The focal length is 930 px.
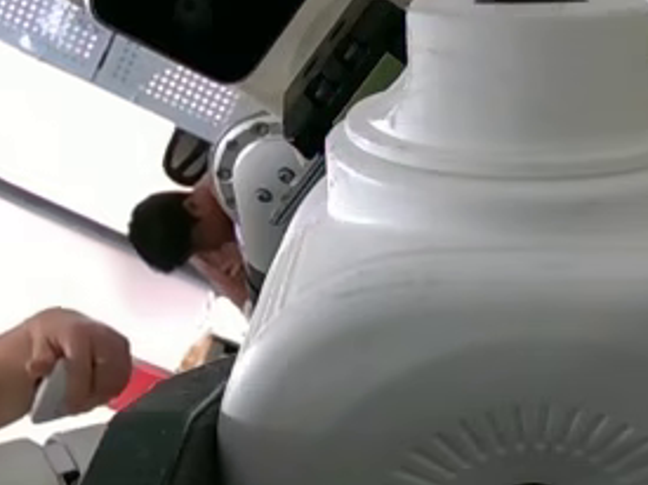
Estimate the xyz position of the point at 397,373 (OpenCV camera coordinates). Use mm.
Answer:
(6, 10, 72)

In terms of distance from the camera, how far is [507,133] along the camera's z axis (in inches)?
3.05

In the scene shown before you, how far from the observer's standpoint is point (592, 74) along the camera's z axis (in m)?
0.075

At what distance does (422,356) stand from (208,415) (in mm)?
22

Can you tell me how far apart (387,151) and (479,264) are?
0.015 metres

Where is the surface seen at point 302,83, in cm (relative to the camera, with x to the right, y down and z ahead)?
(-0.5, -3.6, 21.8)

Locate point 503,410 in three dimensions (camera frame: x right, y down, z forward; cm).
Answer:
(1.4, 1.4, 7.3)

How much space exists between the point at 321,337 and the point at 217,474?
1.8cm

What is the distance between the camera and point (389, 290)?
0.239 feet

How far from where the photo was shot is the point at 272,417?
76 millimetres

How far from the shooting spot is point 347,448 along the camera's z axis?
0.075 m

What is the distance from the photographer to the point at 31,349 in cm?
88.2

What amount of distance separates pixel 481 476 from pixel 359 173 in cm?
2.9

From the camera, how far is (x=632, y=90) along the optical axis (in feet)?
0.252

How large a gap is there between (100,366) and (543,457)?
857 mm

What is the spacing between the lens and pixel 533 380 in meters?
0.071

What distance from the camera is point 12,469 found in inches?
13.01
